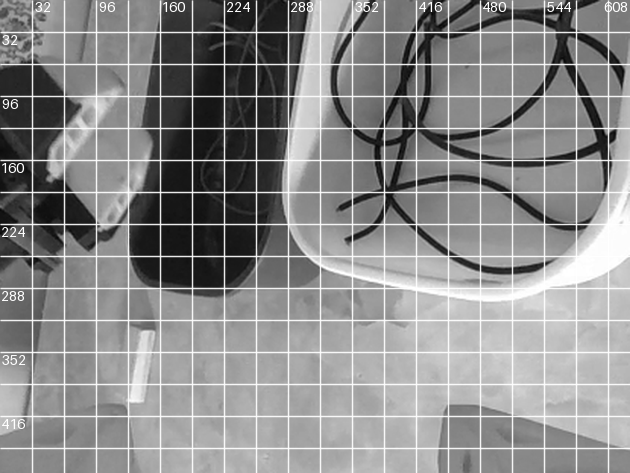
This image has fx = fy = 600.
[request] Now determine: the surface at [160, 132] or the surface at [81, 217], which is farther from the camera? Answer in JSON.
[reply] {"result": "surface at [160, 132]"}
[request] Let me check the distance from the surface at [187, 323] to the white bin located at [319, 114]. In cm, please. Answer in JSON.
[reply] {"result_cm": 22.9}
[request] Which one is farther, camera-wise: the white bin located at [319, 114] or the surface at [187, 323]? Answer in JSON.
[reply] {"result": "surface at [187, 323]"}
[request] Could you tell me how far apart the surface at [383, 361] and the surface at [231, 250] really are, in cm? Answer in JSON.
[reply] {"result_cm": 15.4}
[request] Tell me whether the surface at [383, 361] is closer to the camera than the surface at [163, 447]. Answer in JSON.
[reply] {"result": true}
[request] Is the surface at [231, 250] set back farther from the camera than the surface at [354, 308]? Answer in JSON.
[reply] {"result": true}
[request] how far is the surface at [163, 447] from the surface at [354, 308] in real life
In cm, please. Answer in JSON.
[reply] {"result_cm": 22.2}
